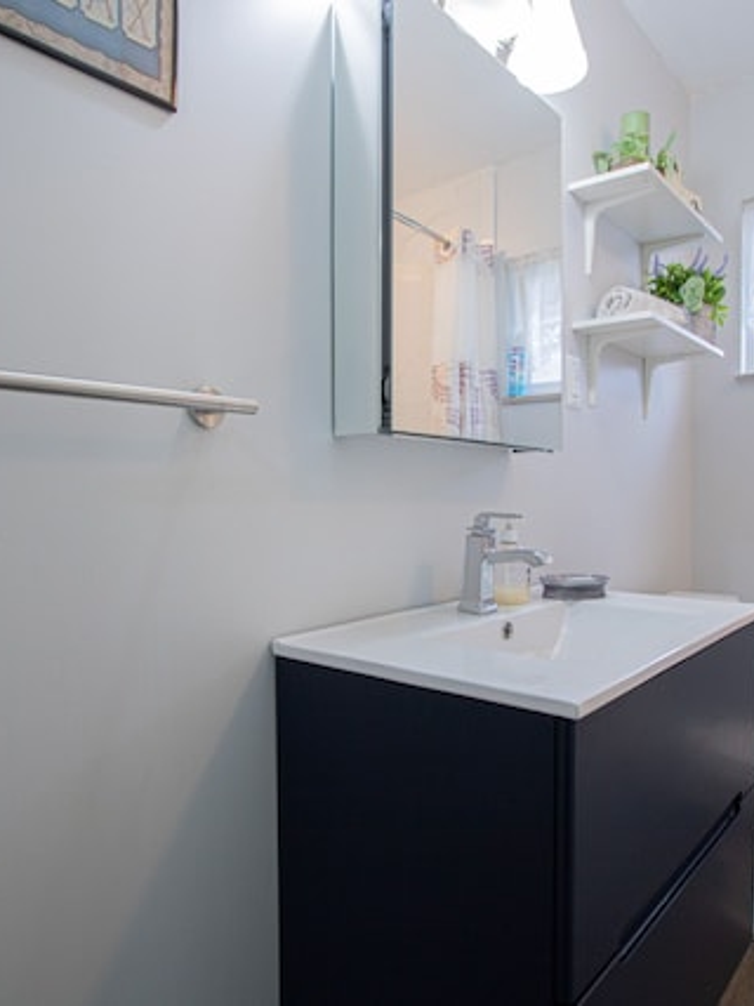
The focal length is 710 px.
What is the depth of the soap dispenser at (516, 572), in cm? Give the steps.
Endpoints: (513, 519), (513, 606)
Physical size: about 17.2 cm
Size in pixels = 606 - 519 = 87 px
Distance from the camera = focal length * physical size / size in pixels = 710 * 17.2 / 87 = 140.4 cm
